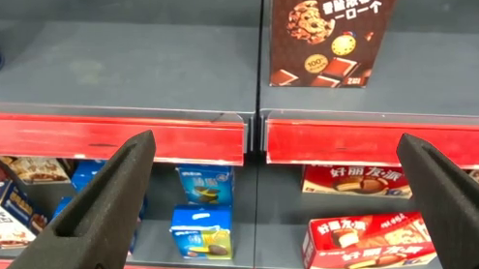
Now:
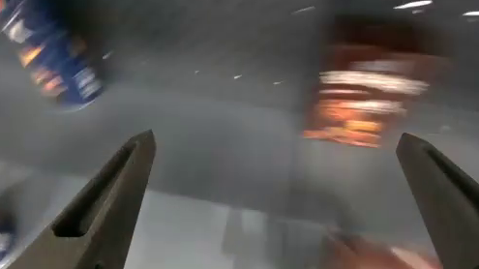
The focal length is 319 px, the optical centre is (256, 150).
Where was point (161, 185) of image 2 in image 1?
[126, 16]
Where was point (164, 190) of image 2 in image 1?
[129, 19]
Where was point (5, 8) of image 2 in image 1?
out of view
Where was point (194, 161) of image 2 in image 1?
[157, 1]
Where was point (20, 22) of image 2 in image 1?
out of view
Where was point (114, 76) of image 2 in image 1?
out of view
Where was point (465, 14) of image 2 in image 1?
out of view
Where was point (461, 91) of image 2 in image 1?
out of view
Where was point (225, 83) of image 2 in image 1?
out of view
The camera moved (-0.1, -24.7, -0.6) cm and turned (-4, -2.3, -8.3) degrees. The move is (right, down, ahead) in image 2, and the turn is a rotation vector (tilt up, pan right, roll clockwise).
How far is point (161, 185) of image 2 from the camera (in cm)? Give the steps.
In image 1: (126, 16)
Lens distortion: small
Without the rotation = (126, 16) rotated by (4, 2.3, 8.3) degrees = (159, -26)
Parallax in y = -26 - 185 = -211 px
Pixels from centre = -26 - 150 = -176 px
Depth = (focal length × move down - pixels from centre × move ahead) / parallax = (319 × (-24.7) - (-176) × (-0.6)) / (-211) = (-7879.3 - 105.6) / (-211) = -7984.9 / (-211) = 37.8 cm
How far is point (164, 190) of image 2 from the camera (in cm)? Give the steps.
In image 1: (129, 19)
Lens distortion: small
Without the rotation = (129, 19) rotated by (4, 2.3, 8.3) degrees = (162, -22)
Parallax in y = -22 - 190 = -212 px
Pixels from centre = -22 - 150 = -172 px
Depth = (focal length × move down - pixels from centre × move ahead) / parallax = (319 × (-24.7) - (-172) × (-0.6)) / (-212) = (-7879.3 - 103.2) / (-212) = -7982.5 / (-212) = 37.7 cm
